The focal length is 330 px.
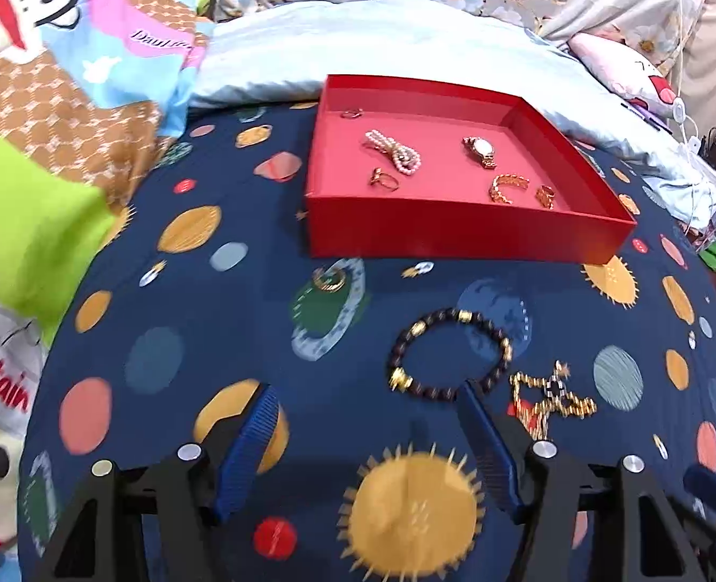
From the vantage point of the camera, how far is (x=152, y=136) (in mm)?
269

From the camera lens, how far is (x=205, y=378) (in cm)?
15.9

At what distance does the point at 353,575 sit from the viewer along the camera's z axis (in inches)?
4.16

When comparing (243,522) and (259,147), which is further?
(259,147)

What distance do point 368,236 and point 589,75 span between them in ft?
3.68

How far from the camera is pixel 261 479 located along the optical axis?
0.13 metres

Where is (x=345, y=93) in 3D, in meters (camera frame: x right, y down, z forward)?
(-0.015, -0.225, 0.326)

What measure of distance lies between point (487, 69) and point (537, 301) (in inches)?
18.49

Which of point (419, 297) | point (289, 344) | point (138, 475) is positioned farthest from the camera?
point (419, 297)

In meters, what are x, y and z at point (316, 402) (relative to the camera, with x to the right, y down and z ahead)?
(-0.021, 0.055, 0.156)

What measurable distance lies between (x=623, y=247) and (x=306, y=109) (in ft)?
1.24

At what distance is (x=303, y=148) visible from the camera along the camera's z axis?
29.3 centimetres

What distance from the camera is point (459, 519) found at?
12.2 centimetres

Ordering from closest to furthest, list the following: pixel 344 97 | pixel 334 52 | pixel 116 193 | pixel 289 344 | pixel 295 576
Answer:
pixel 295 576, pixel 289 344, pixel 116 193, pixel 344 97, pixel 334 52

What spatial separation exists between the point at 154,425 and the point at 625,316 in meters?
0.33

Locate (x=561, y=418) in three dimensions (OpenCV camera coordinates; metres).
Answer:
(0.116, 0.072, 0.152)

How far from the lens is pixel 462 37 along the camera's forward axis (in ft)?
2.08

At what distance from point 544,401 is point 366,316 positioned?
115mm

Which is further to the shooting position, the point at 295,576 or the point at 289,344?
the point at 289,344

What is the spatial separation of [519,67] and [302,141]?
548mm

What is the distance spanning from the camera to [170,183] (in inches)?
10.50

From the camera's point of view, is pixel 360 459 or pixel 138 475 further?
pixel 360 459

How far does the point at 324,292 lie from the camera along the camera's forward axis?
19.5cm
